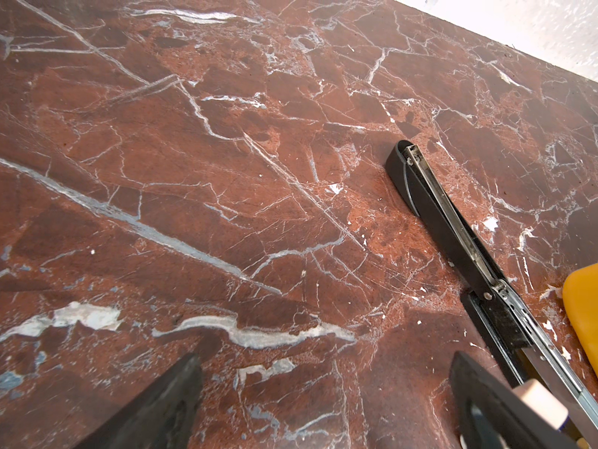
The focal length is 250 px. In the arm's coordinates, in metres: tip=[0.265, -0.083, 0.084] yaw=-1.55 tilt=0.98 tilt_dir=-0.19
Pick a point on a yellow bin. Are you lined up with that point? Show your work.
Yellow bin: at (591, 295)
Spot straight below the gripper: (287, 367)
Gap right in the image ≈ 0.259 m
Gap up in the image ≈ 0.050 m
Image right, in the arm's axes = (cos(yaw), sin(yaw)) = (cos(-1.55), sin(-1.55)) = (0.021, -1.000)
Image up, in the arm's axes = (-sin(yaw), cos(yaw)) = (1.000, 0.021)
Move = gap right × image right + gap up × image up = 0.259 × (0.021, -1.000) + 0.050 × (1.000, 0.021) = (0.055, -0.258) m
Goal = tip + move = (0.265, -0.083) + (0.055, -0.258) = (0.320, -0.341) m
Length of the move = √(0.055² + (-0.258)²) = 0.264 m
Lined up (within 0.02 m)? 0.264 ≥ 0.02, so no
